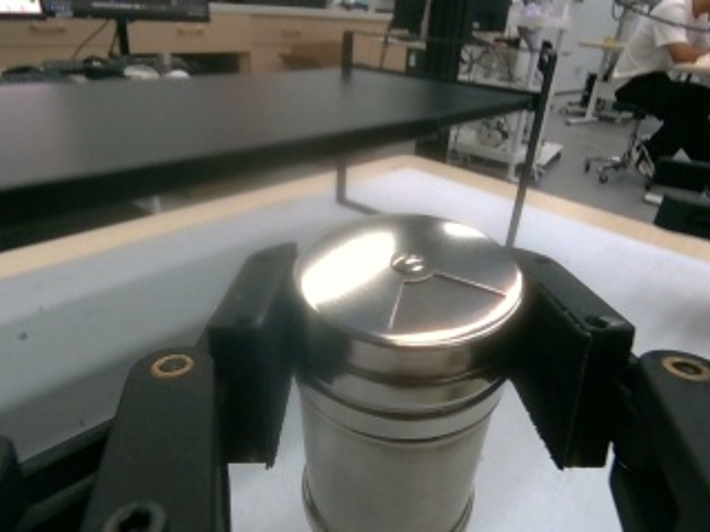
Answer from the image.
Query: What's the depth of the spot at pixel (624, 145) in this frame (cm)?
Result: 371.4 cm or so.
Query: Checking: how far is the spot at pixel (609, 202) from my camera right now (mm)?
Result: That's 2545 mm.
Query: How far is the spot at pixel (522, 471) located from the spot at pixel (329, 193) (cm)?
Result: 40.1 cm
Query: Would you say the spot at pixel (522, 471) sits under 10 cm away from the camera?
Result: nope
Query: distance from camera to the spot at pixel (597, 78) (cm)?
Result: Its depth is about 464.0 cm.
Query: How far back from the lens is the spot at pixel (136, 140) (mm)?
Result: The spot at pixel (136, 140) sits about 192 mm away.
